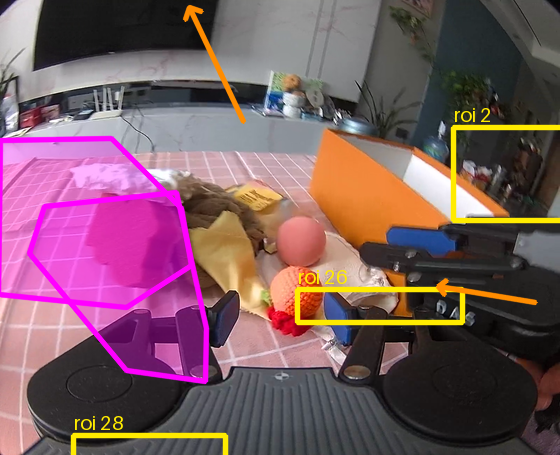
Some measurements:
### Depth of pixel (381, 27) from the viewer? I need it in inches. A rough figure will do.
~56 inches

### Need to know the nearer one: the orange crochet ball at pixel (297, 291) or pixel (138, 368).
pixel (138, 368)

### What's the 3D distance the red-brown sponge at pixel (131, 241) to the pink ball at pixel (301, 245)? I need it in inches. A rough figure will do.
~6 inches

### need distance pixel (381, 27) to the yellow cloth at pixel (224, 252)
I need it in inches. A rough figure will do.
~85 inches

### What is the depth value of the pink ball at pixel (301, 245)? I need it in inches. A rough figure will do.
~10 inches

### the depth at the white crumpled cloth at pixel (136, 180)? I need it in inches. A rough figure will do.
~7 inches

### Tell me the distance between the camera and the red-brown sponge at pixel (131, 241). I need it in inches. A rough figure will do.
~7 inches

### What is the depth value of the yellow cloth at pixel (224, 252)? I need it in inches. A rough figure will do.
~9 inches

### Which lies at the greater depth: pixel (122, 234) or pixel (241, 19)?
pixel (241, 19)

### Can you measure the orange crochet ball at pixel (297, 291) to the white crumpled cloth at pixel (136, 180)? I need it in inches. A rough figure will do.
~6 inches

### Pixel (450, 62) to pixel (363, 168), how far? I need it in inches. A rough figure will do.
~102 inches

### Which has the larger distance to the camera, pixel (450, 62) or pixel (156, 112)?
pixel (450, 62)

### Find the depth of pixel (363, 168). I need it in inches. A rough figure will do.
~11 inches

